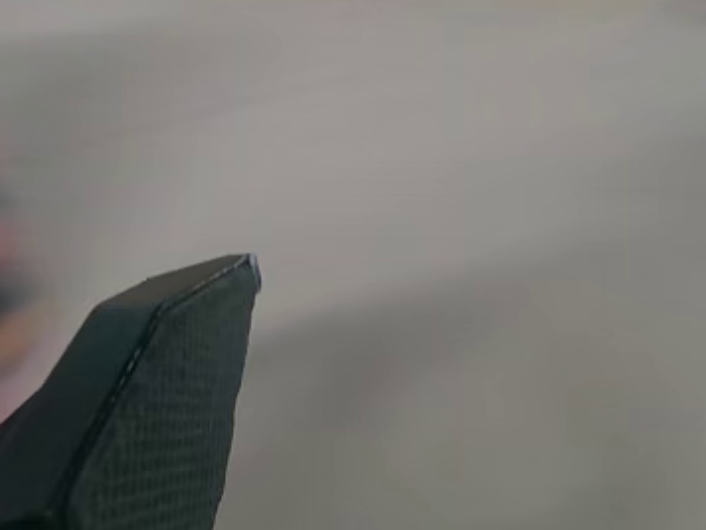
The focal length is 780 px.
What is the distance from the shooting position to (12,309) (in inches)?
6.70

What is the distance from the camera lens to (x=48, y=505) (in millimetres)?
61

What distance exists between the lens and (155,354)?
0.074m

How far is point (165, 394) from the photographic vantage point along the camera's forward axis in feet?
0.248

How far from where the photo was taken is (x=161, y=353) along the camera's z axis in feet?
0.248

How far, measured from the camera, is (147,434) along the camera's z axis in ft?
0.237

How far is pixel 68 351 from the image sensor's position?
0.247ft

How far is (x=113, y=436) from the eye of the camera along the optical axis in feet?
0.220

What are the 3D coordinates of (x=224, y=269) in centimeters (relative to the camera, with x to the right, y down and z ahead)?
(-1.5, 0.0, 9.5)

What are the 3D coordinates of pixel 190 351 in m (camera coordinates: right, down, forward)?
(-0.016, 0.009, 0.082)

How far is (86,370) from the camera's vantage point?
0.236 ft
